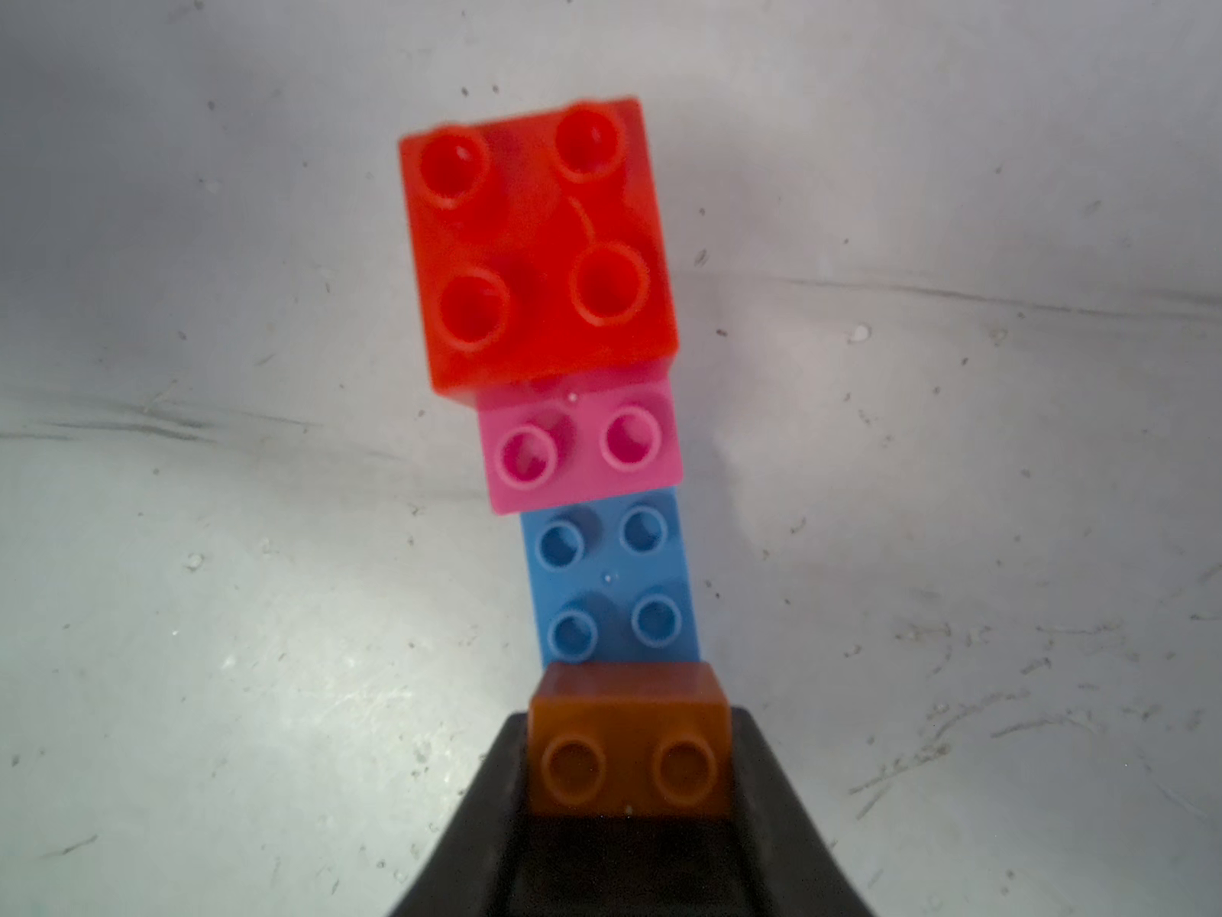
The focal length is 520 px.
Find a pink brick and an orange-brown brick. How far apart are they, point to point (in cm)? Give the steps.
Pink brick: pixel (579, 437), depth ≈ 8.2 cm
Orange-brown brick: pixel (629, 724), depth ≈ 7.8 cm
Difference across the image ≈ 4.1 cm
Depth difference = 8.2 − 7.8 = 0.4 cm
Straight-line distance = √(difference across the image² + depth difference²) = √(4.1² + 0.4²) = 4.1 cm
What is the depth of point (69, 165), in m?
0.123
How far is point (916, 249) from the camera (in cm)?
12.4
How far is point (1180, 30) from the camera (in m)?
0.126
